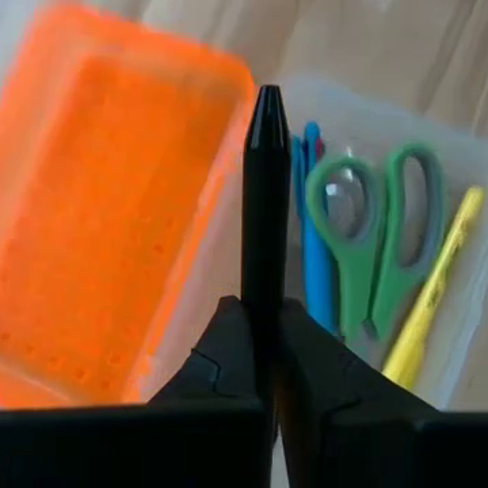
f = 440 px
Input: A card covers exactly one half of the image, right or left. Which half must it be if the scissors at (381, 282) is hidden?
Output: Right.
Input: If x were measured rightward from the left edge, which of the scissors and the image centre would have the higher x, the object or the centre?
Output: The object.
